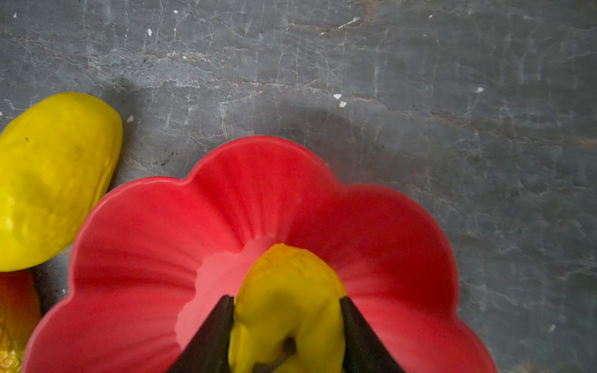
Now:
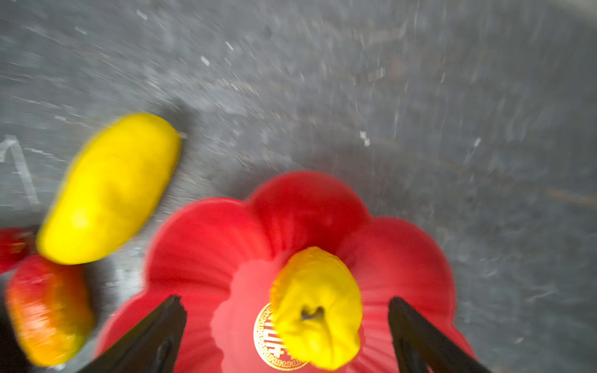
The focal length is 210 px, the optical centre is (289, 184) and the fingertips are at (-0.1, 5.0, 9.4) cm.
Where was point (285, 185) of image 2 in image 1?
[232, 156]
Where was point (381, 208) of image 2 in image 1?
[365, 181]
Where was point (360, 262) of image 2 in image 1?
[341, 246]
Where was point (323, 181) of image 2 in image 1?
[277, 148]
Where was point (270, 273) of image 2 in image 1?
[241, 267]
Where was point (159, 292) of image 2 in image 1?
[96, 296]
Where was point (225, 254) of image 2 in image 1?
[180, 246]
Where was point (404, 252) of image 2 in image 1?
[390, 228]
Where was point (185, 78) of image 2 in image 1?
[128, 54]
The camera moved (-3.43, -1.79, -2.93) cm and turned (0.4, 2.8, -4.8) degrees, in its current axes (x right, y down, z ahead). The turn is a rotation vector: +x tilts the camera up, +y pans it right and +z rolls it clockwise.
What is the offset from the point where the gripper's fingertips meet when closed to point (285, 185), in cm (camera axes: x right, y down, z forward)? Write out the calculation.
In image 1: (232, 156)
Lens distortion: small
Without the rotation = (232, 156) rotated by (-0.4, -2.8, 4.8) degrees = (223, 152)
Disparity in x = 223 - 285 = -62 px
Pixels from centre = 223 - 289 = -66 px
Depth = (focal length × move right - pixels from centre × move ahead) / disparity = (210 × (-3.43) - (-66) × (-2.93)) / (-62) = (-720.3 - 193.38) / (-62) = -913.68 / (-62) = 14.7 cm
Right of the camera = (x - centre x) × depth / focal length = (285 - 289) × 14.7 / 210 = -0.3 cm
Down from the camera = (y - centre y) × depth / focal length = (185 - 184) × 14.7 / 210 = 0.1 cm
From the fingertips = (right, down, depth) - fingertips = (-0.3, 0.1, 14.7) - (-0.1, 5.0, 9.4) = (-0.2, -4.9, 5.3) cm
Between the fingers? no
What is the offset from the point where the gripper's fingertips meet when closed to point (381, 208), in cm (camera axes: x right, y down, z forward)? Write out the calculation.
In image 1: (365, 181)
Lens distortion: small
Without the rotation = (365, 181) rotated by (-0.4, -2.8, 4.8) degrees = (354, 188)
Disparity in x = 354 - 381 = -27 px
Pixels from centre = 354 - 289 = 65 px
Depth = (focal length × move right - pixels from centre × move ahead) / disparity = (210 × (-3.43) - 65 × (-2.93)) / (-27) = (-720.3 - (-190.45)) / (-27) = -529.85 / (-27) = 19.6 cm
Right of the camera = (x - centre x) × depth / focal length = (381 - 289) × 19.6 / 210 = 8.6 cm
Down from the camera = (y - centre y) × depth / focal length = (208 - 184) × 19.6 / 210 = 2.2 cm
From the fingertips = (right, down, depth) - fingertips = (8.6, 2.2, 19.6) - (-0.1, 5.0, 9.4) = (8.7, -2.8, 10.2) cm
Between the fingers? no
